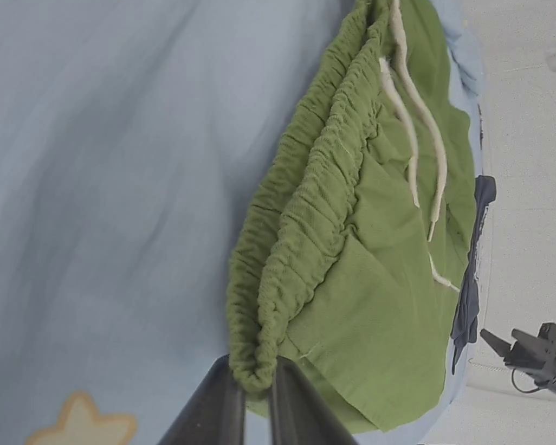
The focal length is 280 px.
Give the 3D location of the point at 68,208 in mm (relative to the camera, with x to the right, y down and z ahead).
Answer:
(-53, -3, 60)

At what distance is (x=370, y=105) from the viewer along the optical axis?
12.8cm

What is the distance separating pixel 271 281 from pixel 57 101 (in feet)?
0.272

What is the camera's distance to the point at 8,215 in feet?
0.161

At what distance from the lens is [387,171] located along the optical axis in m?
0.143

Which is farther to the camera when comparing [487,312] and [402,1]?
[487,312]

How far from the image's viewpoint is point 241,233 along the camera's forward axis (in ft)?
0.328

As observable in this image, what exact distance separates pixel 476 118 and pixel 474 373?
2.871 ft

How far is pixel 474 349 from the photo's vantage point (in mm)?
785

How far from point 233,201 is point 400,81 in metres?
0.146

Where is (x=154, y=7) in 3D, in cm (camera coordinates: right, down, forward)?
(-4.0, -7.1, 7.2)

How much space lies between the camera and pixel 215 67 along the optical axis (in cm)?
9.3

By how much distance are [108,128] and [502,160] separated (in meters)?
1.269

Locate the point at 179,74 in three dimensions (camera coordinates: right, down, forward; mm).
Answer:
(-32, -49, 82)

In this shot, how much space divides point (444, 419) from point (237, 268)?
40.49 inches

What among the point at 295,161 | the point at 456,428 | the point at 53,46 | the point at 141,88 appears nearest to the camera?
the point at 53,46

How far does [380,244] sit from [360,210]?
0.022 m

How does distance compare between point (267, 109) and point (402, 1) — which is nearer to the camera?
point (267, 109)

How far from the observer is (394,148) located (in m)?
0.146

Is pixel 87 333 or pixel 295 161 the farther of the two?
pixel 295 161

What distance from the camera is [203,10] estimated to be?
87mm

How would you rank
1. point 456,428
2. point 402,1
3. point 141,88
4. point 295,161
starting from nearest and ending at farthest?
point 141,88 → point 295,161 → point 402,1 → point 456,428

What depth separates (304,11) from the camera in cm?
13.2
